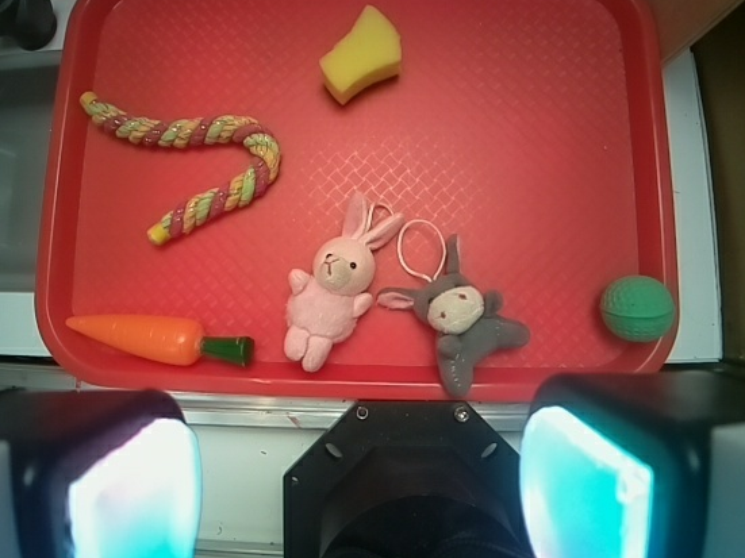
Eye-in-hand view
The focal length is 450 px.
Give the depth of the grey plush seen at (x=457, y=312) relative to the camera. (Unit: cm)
Around 24.6 centimetres.

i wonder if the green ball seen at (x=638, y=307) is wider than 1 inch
Yes.

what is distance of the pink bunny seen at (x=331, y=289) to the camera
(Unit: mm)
Around 257 millimetres.

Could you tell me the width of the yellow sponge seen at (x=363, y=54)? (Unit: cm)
Around 3.8 centimetres.

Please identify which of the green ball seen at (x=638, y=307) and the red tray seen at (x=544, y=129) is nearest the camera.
The green ball.

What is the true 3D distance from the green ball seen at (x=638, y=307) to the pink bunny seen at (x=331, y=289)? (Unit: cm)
Around 17.7 centimetres.

